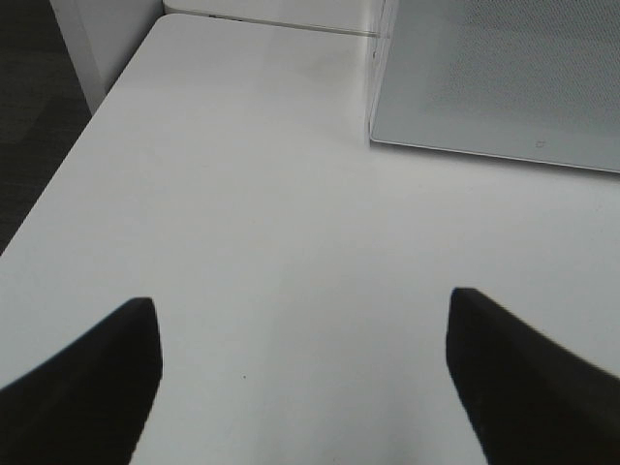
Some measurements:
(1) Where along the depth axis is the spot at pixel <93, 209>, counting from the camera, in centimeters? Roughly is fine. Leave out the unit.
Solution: 46
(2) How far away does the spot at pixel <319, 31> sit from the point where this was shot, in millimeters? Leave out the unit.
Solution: 708
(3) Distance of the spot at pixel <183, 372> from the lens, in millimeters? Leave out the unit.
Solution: 361
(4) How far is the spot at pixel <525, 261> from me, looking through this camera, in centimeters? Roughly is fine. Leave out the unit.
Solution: 44
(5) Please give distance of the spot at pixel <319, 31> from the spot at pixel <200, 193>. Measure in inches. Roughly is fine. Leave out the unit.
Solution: 14
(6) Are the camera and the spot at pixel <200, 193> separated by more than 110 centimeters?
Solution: No
